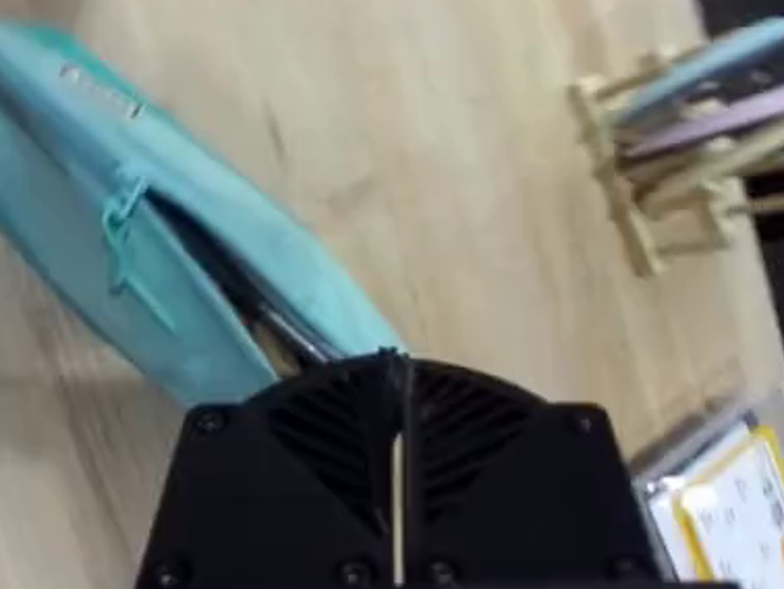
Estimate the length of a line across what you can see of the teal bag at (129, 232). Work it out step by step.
Physical size ~ 8.5 cm
Edges: (69, 302), (204, 147)
Size in pixels = sqrt((204 - 69)**2 + (302 - 147)**2) = 206 px
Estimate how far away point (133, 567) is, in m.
0.350
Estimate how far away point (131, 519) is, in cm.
35.0
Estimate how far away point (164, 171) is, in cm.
28.2
